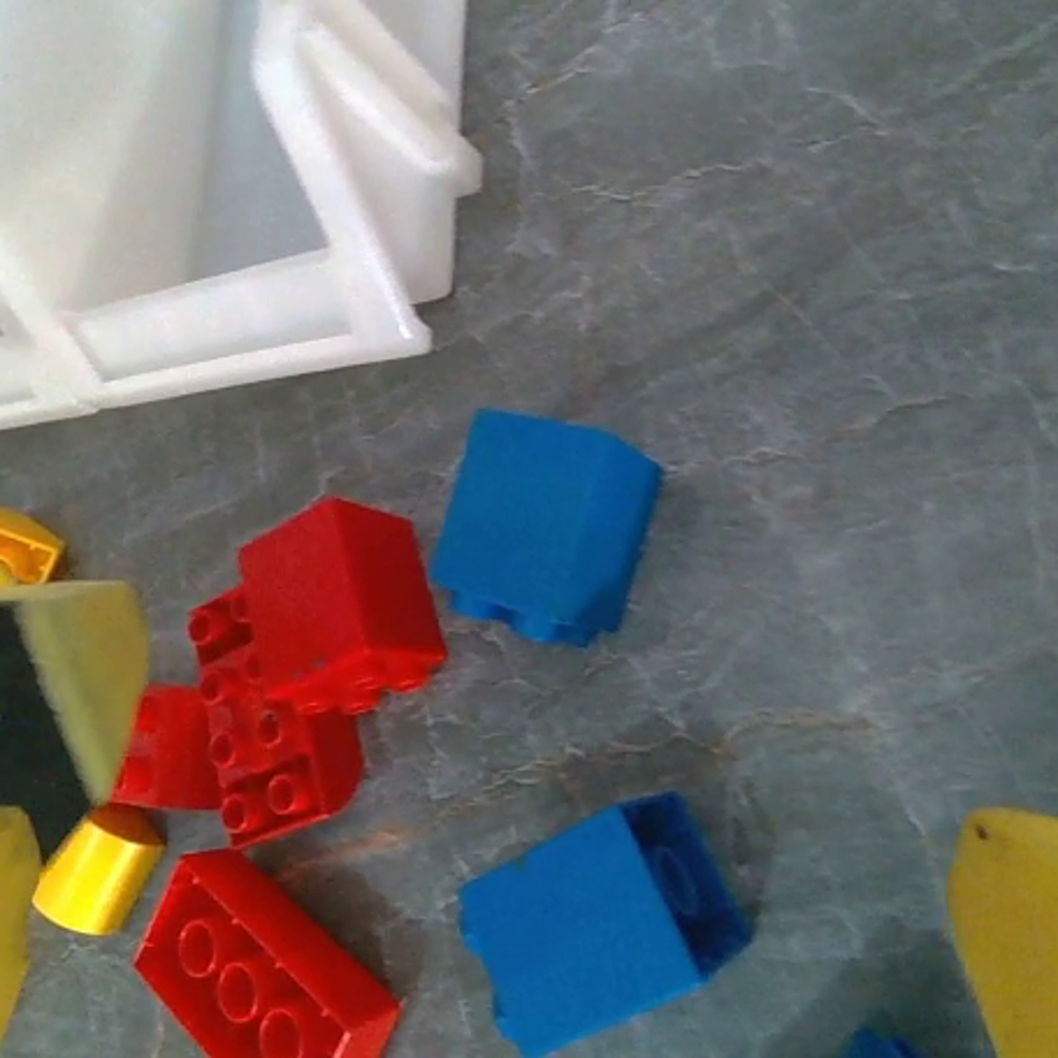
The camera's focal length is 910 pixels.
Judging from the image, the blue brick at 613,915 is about 2 in long.
